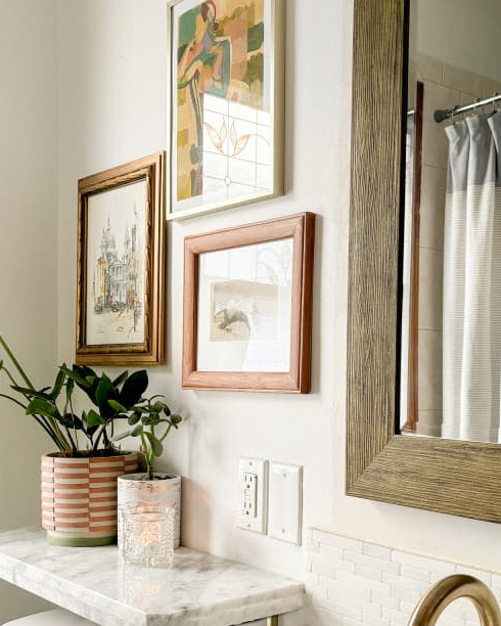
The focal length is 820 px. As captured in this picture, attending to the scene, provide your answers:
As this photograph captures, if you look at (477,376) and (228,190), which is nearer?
(477,376)

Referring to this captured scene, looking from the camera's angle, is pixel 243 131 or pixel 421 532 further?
pixel 243 131

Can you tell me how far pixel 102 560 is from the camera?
131 cm

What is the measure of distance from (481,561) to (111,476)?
0.74 meters

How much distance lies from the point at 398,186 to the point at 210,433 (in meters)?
0.55

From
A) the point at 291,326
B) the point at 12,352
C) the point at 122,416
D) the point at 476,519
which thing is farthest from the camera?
the point at 12,352

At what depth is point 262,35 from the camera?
1.27m

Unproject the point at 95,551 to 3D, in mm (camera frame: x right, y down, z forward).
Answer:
(-265, 408, 1374)

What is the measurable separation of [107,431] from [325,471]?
0.65 m

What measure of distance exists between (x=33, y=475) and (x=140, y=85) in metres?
0.86

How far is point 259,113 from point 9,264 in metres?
0.79

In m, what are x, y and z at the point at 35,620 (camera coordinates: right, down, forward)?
(-0.39, 0.56, 1.46)

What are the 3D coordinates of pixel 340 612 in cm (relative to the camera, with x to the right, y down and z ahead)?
(12, 40, 105)

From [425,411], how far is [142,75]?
959mm

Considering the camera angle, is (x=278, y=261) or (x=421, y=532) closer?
(x=421, y=532)

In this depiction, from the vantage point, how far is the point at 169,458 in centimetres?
146

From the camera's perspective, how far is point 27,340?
1.82m

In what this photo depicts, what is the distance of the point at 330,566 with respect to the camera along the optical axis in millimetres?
1076

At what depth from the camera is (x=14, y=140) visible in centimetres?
184

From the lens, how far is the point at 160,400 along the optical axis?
150cm

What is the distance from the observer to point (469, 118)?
934 mm

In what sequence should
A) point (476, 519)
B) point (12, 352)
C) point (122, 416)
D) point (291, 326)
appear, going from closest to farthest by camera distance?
point (476, 519) → point (291, 326) → point (122, 416) → point (12, 352)

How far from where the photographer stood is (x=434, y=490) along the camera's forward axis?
927 millimetres
